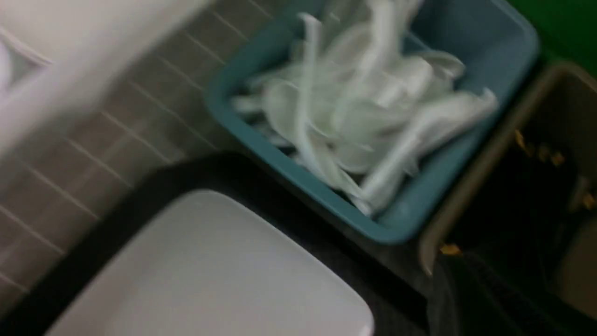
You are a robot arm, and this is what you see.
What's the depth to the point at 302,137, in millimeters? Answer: 364 mm
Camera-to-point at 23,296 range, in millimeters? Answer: 347 mm
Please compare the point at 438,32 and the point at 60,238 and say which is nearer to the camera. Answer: the point at 60,238
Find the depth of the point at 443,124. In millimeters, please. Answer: 398 mm
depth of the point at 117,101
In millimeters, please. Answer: 401 mm
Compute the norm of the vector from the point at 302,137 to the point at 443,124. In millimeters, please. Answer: 137 mm
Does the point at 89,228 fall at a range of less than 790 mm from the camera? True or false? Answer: true
